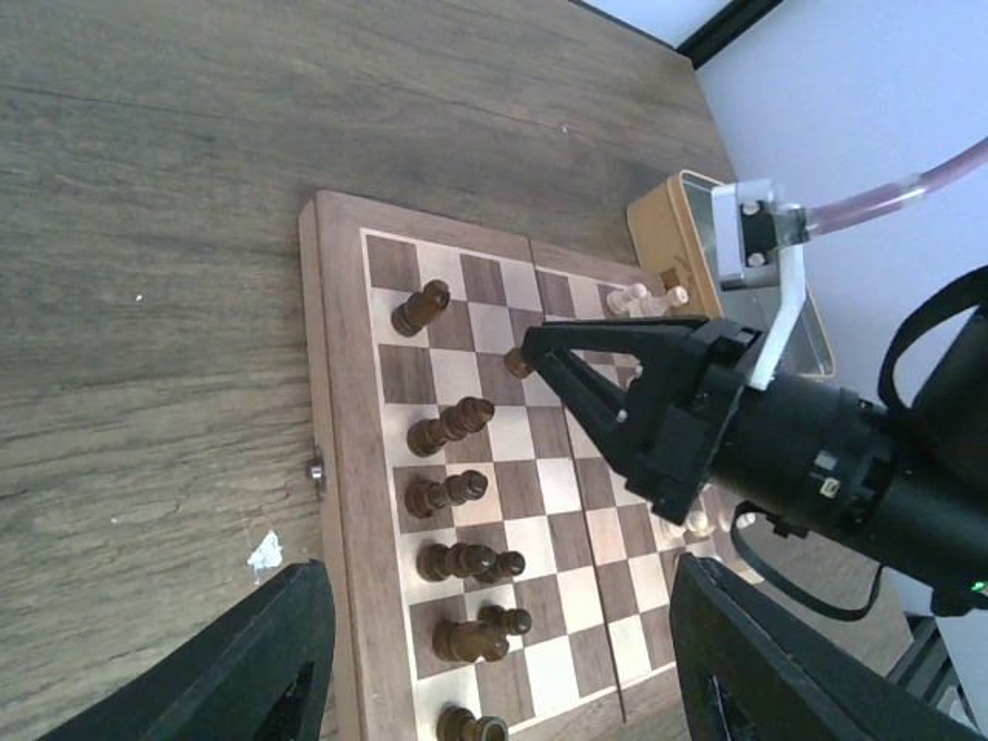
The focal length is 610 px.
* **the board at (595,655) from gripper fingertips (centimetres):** 25.5
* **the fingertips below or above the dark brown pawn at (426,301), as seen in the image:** below
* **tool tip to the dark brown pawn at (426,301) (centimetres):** 20.6
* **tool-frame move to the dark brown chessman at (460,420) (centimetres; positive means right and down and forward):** -1.8, 5.5, 15.6
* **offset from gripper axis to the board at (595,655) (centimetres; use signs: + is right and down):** 4.9, 19.6
